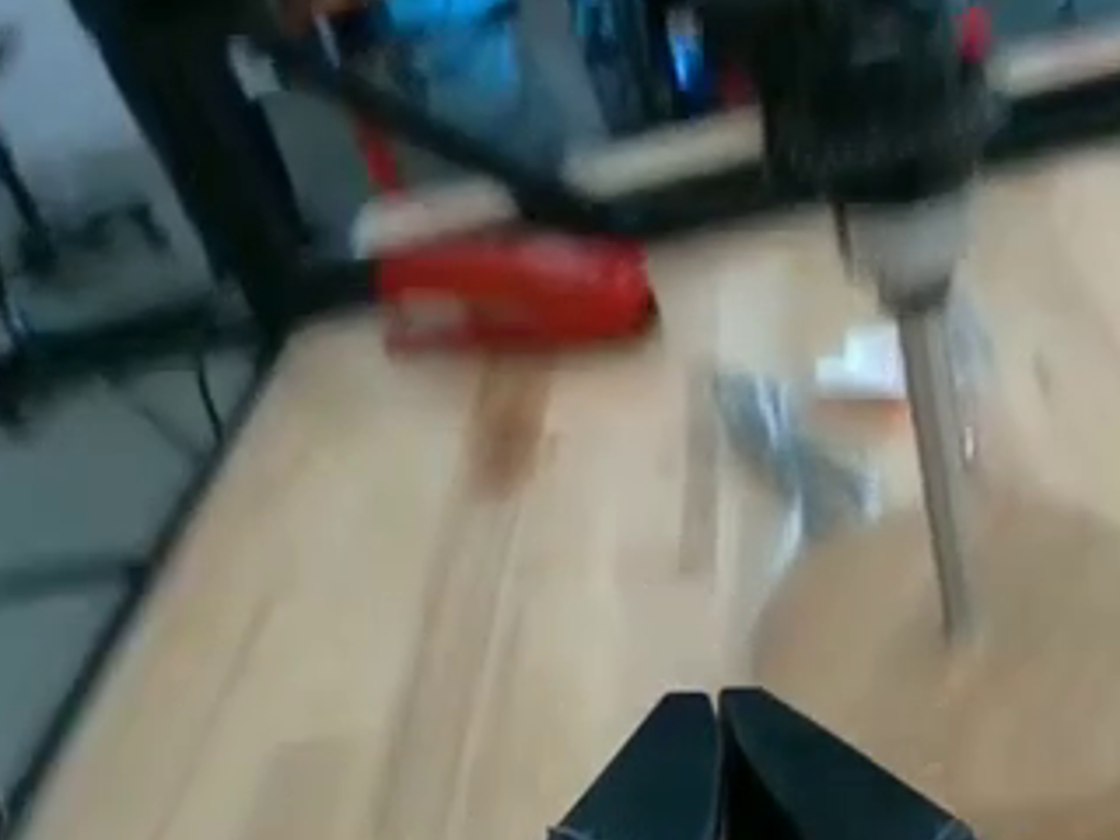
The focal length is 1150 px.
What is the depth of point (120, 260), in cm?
342.0
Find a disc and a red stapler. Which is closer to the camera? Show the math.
Disc: at (1034, 722), depth ≈ 33.1 cm
Red stapler: at (544, 292), depth ≈ 63.4 cm
Depths: 33.1 < 63.4
Answer: disc
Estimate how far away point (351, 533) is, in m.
0.57
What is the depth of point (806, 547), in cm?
44.4
